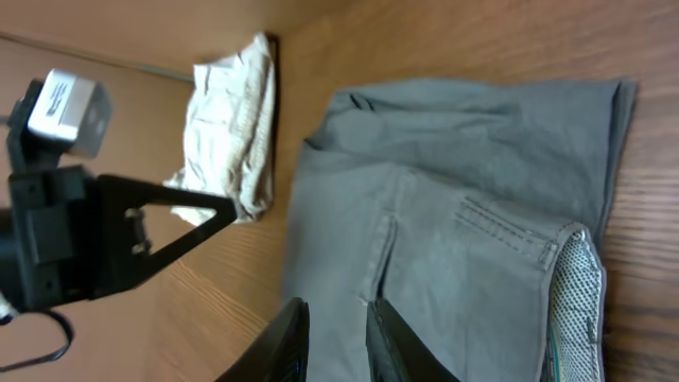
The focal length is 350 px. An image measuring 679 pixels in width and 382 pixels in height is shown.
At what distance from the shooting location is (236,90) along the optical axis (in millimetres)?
524

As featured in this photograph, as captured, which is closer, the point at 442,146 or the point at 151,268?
the point at 151,268

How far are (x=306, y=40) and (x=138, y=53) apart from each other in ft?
1.114

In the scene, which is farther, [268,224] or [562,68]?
[268,224]

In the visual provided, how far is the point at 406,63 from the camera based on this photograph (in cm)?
30.6

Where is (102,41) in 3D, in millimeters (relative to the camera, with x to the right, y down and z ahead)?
(-380, -240, 553)

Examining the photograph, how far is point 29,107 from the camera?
0.191 meters

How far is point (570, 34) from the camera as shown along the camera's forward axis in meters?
0.209

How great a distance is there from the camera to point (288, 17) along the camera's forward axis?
432 millimetres

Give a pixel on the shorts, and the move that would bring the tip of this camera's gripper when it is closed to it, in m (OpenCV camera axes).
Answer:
[456,212], offset (0.067, -0.022, 0.097)

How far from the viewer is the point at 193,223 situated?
589 millimetres

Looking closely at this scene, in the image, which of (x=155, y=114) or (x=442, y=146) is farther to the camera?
(x=155, y=114)

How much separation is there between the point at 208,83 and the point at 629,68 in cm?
57.6

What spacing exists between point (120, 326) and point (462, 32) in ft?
2.712

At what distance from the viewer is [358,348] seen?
0.258 m

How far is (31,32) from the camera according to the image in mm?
547

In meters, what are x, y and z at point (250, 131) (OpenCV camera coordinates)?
(-0.112, -0.077, 0.452)

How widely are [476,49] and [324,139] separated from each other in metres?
0.149
